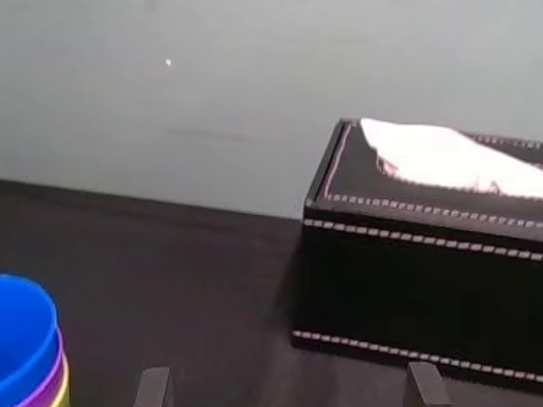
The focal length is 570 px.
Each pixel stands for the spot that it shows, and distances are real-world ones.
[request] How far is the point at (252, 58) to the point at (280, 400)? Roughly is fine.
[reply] The point at (252, 58) and the point at (280, 400) are 0.47 meters apart.
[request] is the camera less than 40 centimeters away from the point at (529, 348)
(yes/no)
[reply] Yes
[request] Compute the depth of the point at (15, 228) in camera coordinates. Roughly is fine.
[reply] Measured from the camera, the point at (15, 228) is 0.43 meters away.
